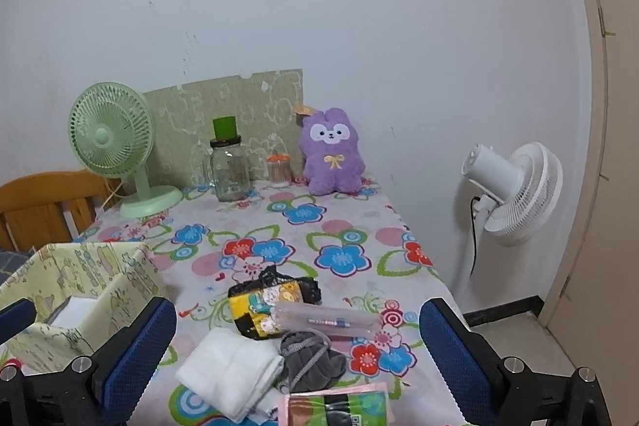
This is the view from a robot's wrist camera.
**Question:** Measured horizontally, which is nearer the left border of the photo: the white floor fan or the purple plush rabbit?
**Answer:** the purple plush rabbit

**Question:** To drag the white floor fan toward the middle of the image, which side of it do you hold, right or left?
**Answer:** left

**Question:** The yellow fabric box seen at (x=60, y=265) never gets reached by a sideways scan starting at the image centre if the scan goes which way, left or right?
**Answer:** right

